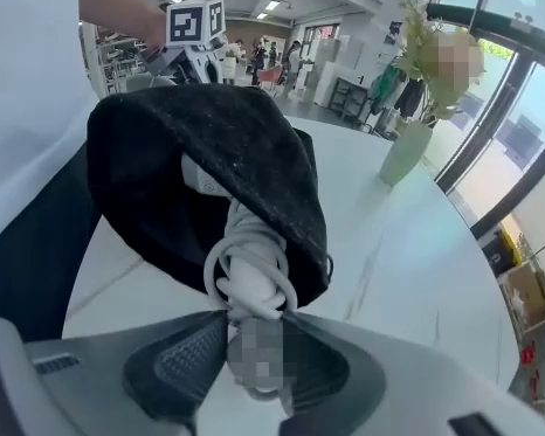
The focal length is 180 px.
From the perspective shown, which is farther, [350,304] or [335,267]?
[335,267]

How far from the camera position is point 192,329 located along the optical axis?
69 mm

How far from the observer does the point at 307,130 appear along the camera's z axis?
0.393 m

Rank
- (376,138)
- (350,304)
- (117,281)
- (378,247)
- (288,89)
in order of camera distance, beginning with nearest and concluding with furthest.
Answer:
(117,281) → (350,304) → (378,247) → (376,138) → (288,89)

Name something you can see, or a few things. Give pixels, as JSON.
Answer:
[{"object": "bag", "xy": [202, 165]}]

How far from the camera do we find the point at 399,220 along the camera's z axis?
0.832ft

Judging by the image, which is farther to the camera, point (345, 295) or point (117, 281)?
point (345, 295)

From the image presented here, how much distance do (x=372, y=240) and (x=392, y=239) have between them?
0.129 ft

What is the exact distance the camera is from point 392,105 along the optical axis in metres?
2.406

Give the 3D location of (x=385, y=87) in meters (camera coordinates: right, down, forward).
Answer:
(1.874, -2.130, 2.271)

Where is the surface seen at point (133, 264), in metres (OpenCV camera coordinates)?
(-0.124, 0.042, 0.129)

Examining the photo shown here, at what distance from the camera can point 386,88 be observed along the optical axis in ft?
7.452

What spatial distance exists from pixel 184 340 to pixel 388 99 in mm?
3649

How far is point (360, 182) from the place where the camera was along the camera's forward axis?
29.2 cm

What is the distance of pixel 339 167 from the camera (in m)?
0.309

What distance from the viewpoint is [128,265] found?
0.126 meters

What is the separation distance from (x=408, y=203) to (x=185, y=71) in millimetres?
461

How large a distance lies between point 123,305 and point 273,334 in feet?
0.403
